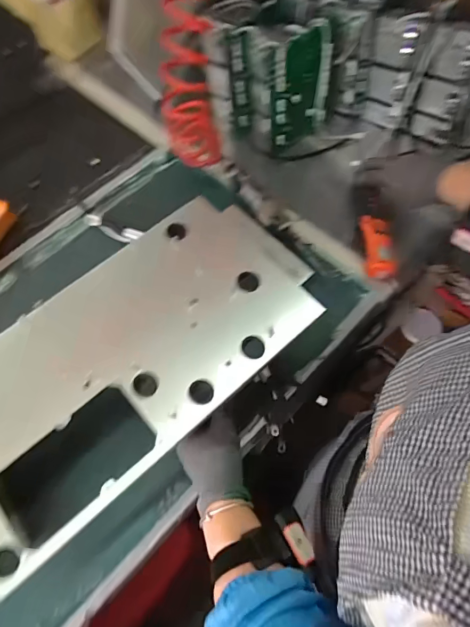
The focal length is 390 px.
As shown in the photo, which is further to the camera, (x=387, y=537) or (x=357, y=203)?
(x=357, y=203)

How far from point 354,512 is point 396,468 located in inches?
1.78

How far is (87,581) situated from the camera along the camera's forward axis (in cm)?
47.2

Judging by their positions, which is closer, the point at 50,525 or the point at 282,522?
the point at 282,522

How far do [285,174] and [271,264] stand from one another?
0.363 metres

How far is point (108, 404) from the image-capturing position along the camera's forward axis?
56.0 cm

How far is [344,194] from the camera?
765mm

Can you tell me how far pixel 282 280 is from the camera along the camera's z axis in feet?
1.668

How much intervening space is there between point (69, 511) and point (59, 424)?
0.579ft

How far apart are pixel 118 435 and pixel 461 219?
0.579 m

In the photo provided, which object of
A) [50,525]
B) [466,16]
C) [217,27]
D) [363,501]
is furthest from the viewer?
[466,16]

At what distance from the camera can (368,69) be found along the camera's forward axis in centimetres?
73.8

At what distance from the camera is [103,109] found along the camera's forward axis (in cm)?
80.8

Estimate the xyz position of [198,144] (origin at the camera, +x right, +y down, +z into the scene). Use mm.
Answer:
(-61, -282, 653)

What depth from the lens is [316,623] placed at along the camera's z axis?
31.2cm

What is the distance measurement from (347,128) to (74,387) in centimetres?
73.9

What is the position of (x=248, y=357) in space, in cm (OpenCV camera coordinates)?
(1.6, 5.2, 45.8)

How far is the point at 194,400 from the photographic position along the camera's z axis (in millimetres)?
436

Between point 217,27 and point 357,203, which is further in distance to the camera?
point 357,203

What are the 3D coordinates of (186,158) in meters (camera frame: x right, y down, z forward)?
(-0.083, -0.263, 0.661)

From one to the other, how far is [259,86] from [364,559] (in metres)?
0.758

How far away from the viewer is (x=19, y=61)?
0.669m

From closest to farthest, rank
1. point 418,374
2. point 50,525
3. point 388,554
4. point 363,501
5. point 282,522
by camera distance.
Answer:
point 388,554
point 363,501
point 418,374
point 282,522
point 50,525
